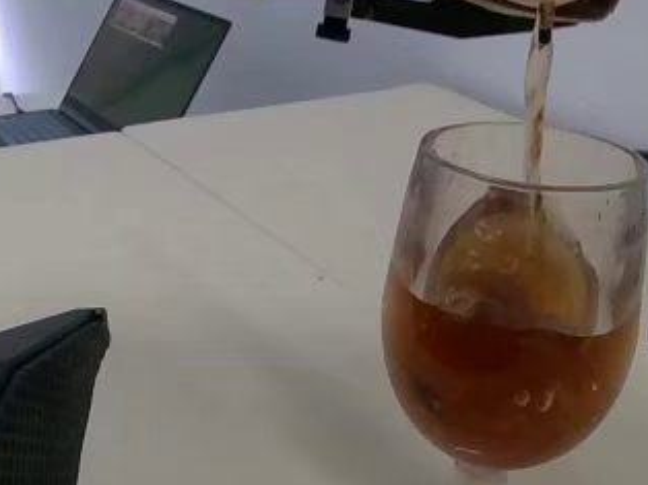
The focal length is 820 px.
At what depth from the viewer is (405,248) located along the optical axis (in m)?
0.22

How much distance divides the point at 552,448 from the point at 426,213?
0.241 feet

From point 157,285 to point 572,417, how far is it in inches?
12.70

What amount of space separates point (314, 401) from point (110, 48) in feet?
2.78

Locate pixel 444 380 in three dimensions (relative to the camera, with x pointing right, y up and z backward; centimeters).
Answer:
(3.2, -3.7, -21.6)

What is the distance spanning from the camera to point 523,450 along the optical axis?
0.726 ft

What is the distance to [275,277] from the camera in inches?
19.95

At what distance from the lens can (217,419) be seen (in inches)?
14.96

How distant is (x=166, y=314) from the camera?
0.46 m

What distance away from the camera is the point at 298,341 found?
0.44 metres

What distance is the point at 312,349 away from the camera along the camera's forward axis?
43.5 cm

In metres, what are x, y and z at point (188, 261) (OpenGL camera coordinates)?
(-0.088, -0.012, -0.522)

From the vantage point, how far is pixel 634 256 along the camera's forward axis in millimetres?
208

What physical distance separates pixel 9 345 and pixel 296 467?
0.941 feet

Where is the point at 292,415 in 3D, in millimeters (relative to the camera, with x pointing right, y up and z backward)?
(-16, -82, -384)

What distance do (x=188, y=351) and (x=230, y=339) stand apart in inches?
0.96

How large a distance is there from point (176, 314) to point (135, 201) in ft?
0.56

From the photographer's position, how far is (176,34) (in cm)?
103.9
